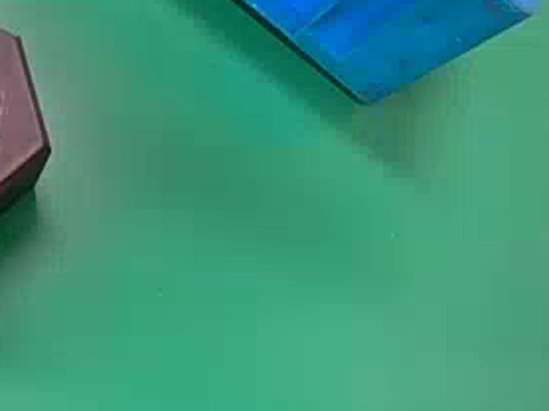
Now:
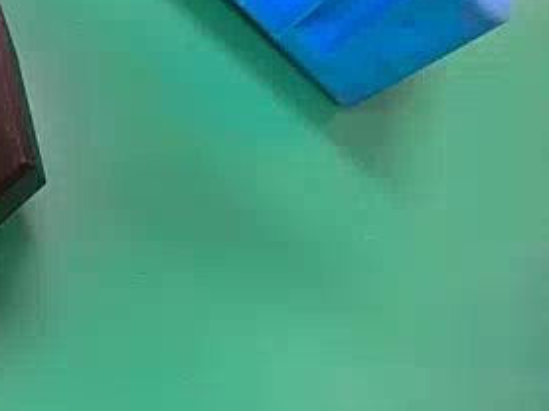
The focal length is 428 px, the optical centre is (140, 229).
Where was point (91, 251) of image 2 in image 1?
[110, 266]
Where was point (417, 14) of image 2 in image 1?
[436, 11]
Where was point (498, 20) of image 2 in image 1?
[526, 12]
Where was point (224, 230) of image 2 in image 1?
[240, 237]
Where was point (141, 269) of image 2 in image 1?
[158, 280]
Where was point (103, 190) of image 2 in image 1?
[120, 206]
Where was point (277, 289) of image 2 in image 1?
[295, 293]
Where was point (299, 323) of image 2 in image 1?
[317, 326]
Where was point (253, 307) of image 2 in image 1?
[270, 312]
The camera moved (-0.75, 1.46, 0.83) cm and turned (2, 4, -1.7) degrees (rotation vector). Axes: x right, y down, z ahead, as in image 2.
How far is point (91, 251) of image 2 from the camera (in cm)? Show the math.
In image 1: (110, 266)
Lens distortion: small
Corrected for the turn = (110, 266) rotated by (-2, -4, 1.7) degrees = (78, 280)
Disparity in y = 280 − 251 = 29 px
Pixels from centre = 280 − 229 = 51 px
Depth = (focal length × move down − pixels from centre × move ahead) ÷ disparity = (428 × 1.46 − 51 × 0.83) ÷ 29 = (624.88 − 42.33) ÷ 29 = 582.55 ÷ 29 = 20.1 cm
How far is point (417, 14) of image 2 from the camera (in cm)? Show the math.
In image 1: (436, 11)
Lens distortion: small
Corrected for the turn = (436, 11) rotated by (-2, -4, 1.7) degrees = (395, 46)
Disparity in y = 46 − 14 = 32 px
Pixels from centre = 46 − 229 = -183 px
Depth = (focal length × move down − pixels from centre × move ahead) ÷ disparity = (428 × 1.46 − (-183) × 0.83) ÷ 32 = (624.88 − (-151.89)) ÷ 32 = 776.77 ÷ 32 = 24.3 cm
